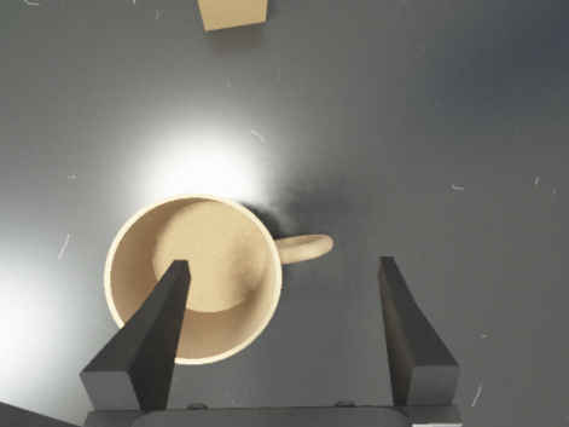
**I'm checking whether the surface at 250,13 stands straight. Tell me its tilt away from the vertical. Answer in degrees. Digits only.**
0

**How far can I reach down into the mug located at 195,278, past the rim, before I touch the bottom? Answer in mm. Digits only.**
109

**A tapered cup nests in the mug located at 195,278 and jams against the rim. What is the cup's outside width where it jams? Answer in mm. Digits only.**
93

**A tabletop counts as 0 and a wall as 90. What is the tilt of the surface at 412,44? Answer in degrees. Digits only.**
0

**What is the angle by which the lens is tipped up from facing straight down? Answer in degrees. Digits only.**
5

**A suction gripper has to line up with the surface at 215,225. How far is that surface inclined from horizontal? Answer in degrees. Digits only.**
0

